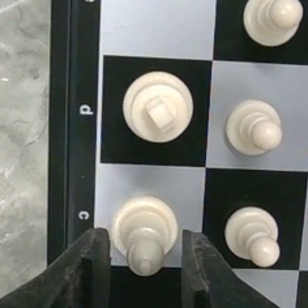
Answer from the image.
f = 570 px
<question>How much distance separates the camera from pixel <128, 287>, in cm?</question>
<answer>17.5 centimeters</answer>
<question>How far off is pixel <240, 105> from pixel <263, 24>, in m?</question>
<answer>0.023 meters</answer>
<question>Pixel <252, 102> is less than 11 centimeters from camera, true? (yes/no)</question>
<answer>No</answer>
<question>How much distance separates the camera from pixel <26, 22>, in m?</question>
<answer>0.178 meters</answer>
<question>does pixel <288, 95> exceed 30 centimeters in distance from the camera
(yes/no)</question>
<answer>No</answer>
